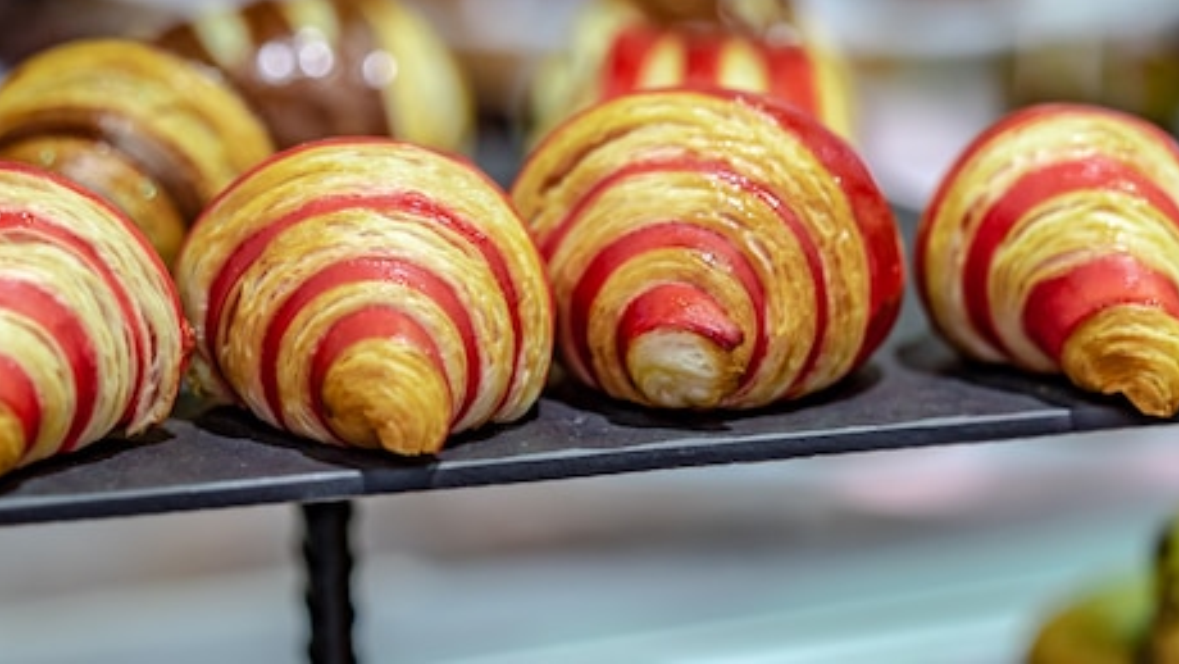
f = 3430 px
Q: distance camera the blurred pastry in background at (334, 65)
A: The camera is 88.2 centimeters from the blurred pastry in background at (334, 65).
